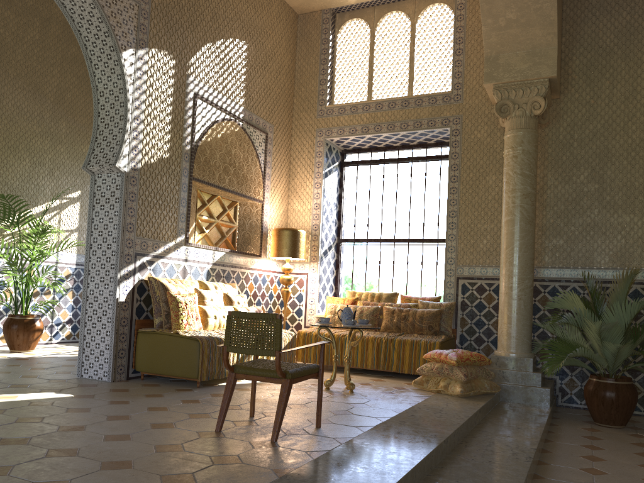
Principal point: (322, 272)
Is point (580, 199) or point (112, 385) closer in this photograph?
point (112, 385)

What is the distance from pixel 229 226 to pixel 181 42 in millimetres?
3502

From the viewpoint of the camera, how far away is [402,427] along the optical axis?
6155mm

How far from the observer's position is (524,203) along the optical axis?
9730mm

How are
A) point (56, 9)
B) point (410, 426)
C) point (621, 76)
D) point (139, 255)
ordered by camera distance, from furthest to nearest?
point (56, 9), point (621, 76), point (139, 255), point (410, 426)

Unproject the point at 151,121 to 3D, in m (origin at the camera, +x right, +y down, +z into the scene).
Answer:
(-2.68, -2.37, 8.76)

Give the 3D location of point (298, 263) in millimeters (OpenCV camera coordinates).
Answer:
(-533, -213, 12596)

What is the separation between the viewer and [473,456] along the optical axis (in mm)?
5796

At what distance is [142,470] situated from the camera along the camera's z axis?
4.24 meters

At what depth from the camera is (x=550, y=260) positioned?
1033 centimetres

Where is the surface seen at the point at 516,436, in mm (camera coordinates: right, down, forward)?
(2381, 2000, 6812)

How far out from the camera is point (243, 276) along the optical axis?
36.8 ft

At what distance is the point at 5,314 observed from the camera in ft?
39.5

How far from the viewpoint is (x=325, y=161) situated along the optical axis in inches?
495

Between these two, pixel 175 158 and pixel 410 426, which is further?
pixel 175 158

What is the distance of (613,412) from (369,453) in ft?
17.0

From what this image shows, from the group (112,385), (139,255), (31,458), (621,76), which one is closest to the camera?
(31,458)

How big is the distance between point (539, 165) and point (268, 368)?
7.38 m

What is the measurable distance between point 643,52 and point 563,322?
17.2 ft

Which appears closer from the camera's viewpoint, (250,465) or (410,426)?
(250,465)

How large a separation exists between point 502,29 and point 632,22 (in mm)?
2499

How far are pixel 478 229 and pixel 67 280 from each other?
9607 mm

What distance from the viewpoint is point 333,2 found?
12422 millimetres
